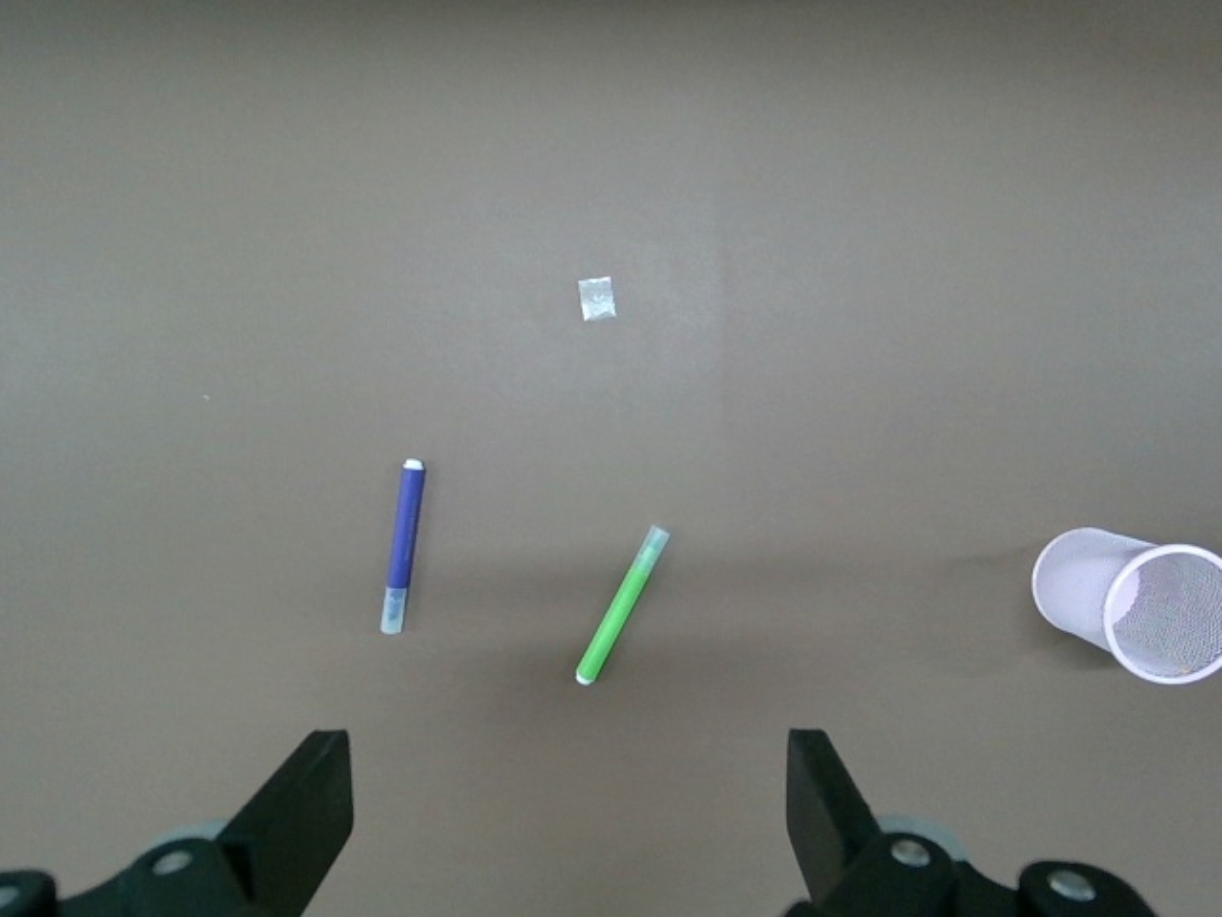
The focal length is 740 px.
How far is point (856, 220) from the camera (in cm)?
53.0
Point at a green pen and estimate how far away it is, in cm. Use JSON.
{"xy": [652, 549], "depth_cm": 55.3}
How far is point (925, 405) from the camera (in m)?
0.545
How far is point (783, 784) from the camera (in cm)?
57.8
